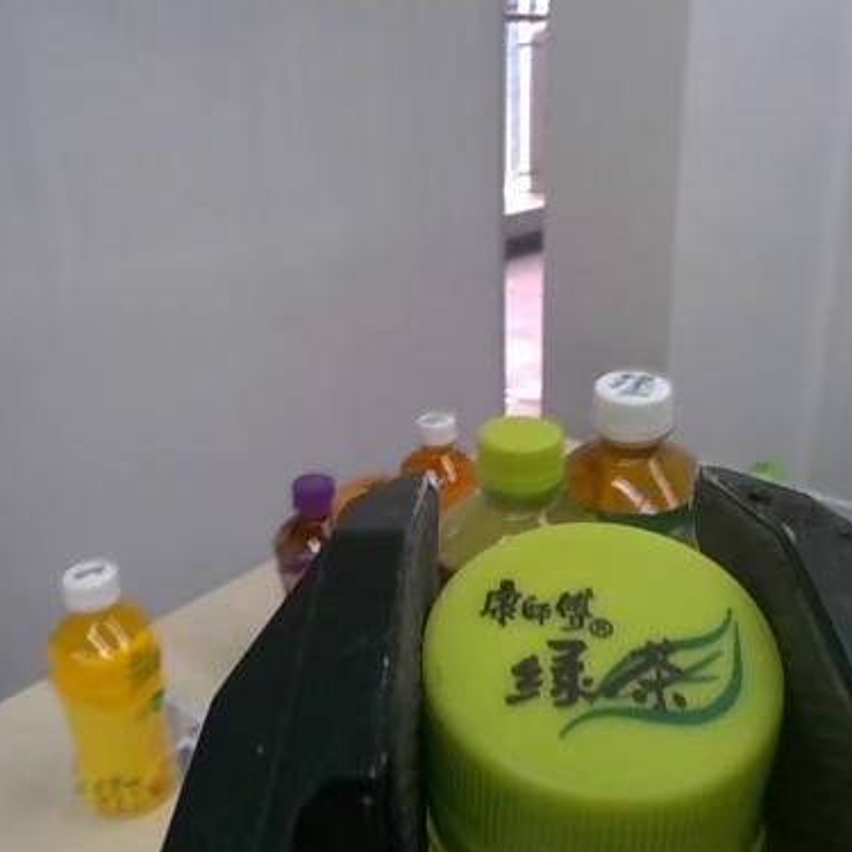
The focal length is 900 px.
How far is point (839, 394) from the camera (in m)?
1.053
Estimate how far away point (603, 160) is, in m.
0.982
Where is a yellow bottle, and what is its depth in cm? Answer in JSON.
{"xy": [107, 680], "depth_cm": 48.5}
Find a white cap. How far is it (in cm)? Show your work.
Location: (632, 401)
Opposite edges: (594, 407), (673, 407)
Apparent span = 673 - 594 = 79 px
Actual span ≈ 2.9 cm
Distance = focal length × actual span / apparent span = 900 × 2.9 / 79 = 33.0 cm
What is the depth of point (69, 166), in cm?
72.8
